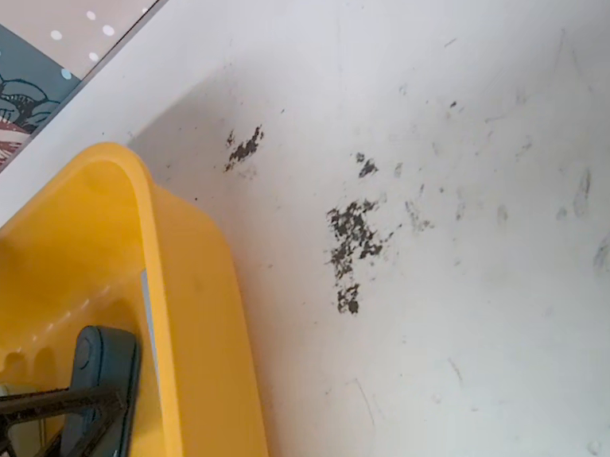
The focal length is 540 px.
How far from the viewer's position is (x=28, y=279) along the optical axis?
30.7cm

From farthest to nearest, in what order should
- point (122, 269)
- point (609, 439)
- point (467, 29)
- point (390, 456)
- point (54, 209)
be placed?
point (122, 269) > point (54, 209) > point (467, 29) > point (390, 456) > point (609, 439)

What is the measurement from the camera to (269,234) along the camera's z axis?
10.53 inches

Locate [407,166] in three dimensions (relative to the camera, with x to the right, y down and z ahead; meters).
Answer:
(0.042, -0.022, 0.232)

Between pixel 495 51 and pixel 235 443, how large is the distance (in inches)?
6.83

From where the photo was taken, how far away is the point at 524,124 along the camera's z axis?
20.8 centimetres

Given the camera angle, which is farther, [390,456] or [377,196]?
[377,196]

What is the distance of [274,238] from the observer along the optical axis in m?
0.265

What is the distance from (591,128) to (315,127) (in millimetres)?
120

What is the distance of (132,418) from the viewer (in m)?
0.284

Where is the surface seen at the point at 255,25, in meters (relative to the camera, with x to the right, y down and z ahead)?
(-0.029, -0.103, 0.317)

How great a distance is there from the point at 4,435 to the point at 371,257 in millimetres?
181

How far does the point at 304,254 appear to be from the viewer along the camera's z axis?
0.251 meters

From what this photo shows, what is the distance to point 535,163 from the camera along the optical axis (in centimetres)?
20.1

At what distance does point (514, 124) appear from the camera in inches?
8.26

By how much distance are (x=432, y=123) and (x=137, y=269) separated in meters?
0.178

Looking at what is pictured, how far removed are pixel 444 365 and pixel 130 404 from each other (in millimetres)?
177

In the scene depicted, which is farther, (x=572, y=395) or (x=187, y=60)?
(x=187, y=60)

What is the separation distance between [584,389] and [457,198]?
0.257 ft

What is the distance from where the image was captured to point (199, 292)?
216 millimetres

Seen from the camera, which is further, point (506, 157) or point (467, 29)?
point (467, 29)

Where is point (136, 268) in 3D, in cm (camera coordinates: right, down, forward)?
(-9.8, 2.2, 30.4)

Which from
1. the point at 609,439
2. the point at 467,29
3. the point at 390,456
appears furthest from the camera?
the point at 467,29
